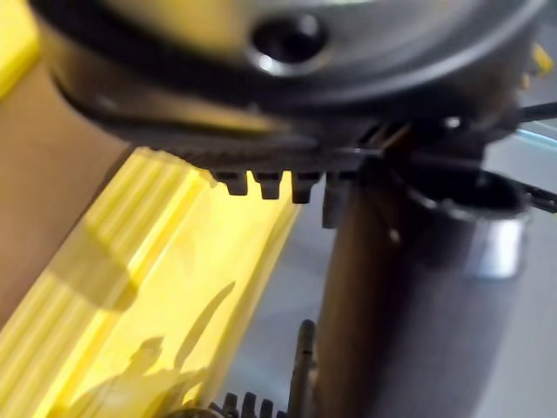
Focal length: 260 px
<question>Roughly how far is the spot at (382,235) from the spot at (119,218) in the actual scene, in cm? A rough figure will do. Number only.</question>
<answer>16</answer>
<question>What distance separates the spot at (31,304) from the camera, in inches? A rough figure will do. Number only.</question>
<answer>6</answer>
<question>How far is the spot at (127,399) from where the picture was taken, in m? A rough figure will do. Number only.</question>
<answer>0.20</answer>
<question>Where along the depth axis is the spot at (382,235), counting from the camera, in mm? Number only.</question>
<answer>49</answer>
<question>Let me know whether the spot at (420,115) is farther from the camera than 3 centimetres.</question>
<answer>Yes</answer>
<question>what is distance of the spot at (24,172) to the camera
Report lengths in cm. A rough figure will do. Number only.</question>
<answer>38</answer>
